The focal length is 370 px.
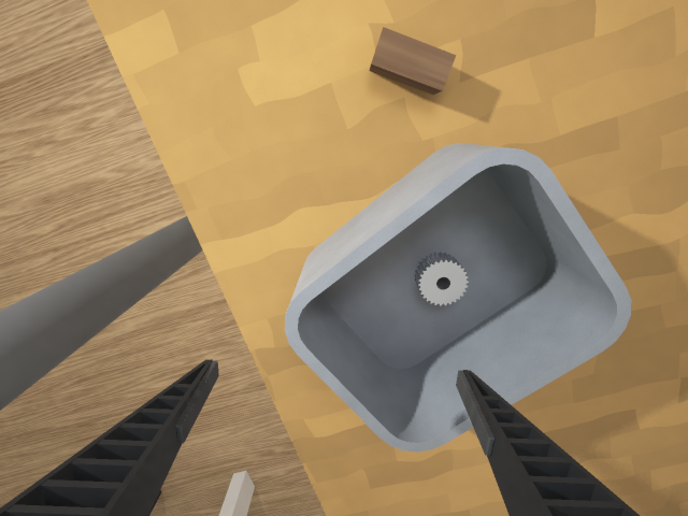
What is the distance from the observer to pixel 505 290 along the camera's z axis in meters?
0.284

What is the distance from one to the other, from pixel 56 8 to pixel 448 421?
1254mm

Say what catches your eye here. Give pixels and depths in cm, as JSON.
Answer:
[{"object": "gear", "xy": [444, 286], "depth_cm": 26.9}, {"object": "block", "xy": [412, 61], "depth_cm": 21.4}, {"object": "bin", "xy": [504, 313], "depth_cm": 28.2}]

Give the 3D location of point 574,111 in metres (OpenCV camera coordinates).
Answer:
(0.153, -0.097, 0.245)

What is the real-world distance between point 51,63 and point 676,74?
1261mm

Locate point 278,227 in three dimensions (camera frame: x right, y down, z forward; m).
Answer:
(-0.048, -0.023, 0.275)

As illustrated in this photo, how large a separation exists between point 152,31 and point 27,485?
1928 mm

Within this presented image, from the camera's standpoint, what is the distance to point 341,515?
37.0 centimetres

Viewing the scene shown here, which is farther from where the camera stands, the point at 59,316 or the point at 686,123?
the point at 59,316

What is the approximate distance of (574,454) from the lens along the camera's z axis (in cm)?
33.8

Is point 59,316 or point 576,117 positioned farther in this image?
point 59,316

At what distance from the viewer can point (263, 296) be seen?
11.55 inches

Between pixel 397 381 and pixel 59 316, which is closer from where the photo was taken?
pixel 397 381

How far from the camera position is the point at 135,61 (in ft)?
0.791

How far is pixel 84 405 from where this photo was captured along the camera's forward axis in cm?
130.4

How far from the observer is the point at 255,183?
265mm

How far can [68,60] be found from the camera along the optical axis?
3.109 ft

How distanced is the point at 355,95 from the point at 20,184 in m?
1.236
